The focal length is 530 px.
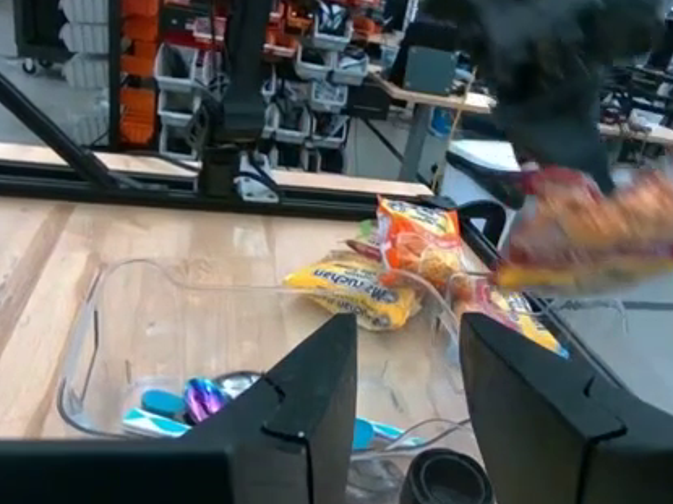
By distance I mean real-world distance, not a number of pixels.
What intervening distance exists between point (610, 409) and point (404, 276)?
0.456 m

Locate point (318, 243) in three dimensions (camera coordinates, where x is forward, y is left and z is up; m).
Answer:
(0.680, 0.022, 0.011)

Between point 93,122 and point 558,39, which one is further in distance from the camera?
point 93,122

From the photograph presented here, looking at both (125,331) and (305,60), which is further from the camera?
(305,60)

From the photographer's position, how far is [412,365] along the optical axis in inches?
19.69

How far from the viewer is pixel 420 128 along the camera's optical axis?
2499mm

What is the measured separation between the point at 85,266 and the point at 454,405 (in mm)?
390

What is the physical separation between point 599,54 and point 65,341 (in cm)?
45.5

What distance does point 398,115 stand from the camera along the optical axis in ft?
13.775

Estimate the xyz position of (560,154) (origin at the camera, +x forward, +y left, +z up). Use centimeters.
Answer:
(31.0, -13.5, 5.9)

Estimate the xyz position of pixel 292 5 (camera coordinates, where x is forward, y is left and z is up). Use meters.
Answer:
(2.008, 0.168, 0.954)

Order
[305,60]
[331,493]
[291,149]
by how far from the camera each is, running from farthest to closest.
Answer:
[291,149] → [305,60] → [331,493]

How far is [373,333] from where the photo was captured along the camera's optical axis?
21.13 inches

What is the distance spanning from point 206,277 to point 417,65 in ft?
5.993

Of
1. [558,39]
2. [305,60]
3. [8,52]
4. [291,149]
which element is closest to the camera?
[558,39]

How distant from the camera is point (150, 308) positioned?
50.5cm

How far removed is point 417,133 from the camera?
2522mm

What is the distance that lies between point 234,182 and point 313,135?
1.601 m

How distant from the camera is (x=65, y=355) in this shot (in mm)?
434

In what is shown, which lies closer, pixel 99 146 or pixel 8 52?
pixel 99 146

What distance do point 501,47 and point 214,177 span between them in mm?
482

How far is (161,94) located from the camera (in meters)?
2.108

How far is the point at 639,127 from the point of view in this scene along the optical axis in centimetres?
249.8
